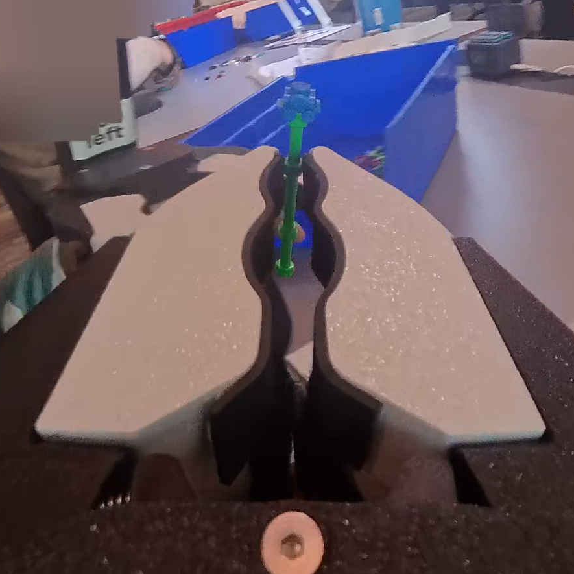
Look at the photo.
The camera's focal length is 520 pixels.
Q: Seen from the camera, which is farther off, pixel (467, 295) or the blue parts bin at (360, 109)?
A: It would be the blue parts bin at (360, 109).
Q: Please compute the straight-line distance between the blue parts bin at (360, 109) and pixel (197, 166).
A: Estimated: 41.5 centimeters.
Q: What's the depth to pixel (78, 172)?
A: Around 28.7 centimeters.
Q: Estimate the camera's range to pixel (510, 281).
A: I'd estimate 8.7 centimeters.
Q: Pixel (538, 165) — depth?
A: About 46.0 centimeters.
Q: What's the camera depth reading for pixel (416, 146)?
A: Approximately 42.8 centimeters.
